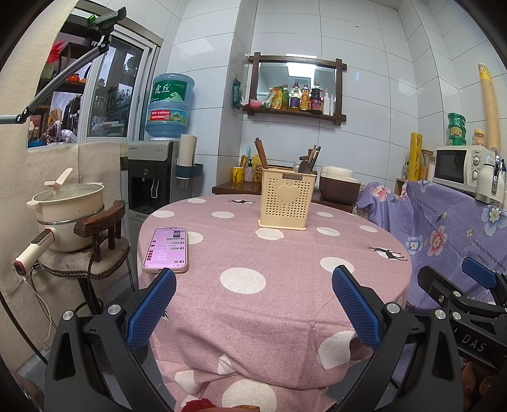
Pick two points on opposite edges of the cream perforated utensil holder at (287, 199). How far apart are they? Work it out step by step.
Physical size ≈ 13.3 cm
Edges: (261, 197), (310, 201)
Size in pixels = √((310 - 261)² + (201 - 197)²) = 49 px
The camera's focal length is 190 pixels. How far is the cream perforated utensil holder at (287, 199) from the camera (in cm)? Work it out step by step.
Depth = focal length · physical size / size in pixels = 190 · 13.3 / 49 = 51.6 cm
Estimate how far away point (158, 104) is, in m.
0.849
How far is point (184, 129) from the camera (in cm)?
101.7
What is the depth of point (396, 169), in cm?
121.8
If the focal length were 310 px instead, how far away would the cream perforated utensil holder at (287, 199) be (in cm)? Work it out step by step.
Depth = focal length · physical size / size in pixels = 310 · 13.3 / 49 = 84.1 cm
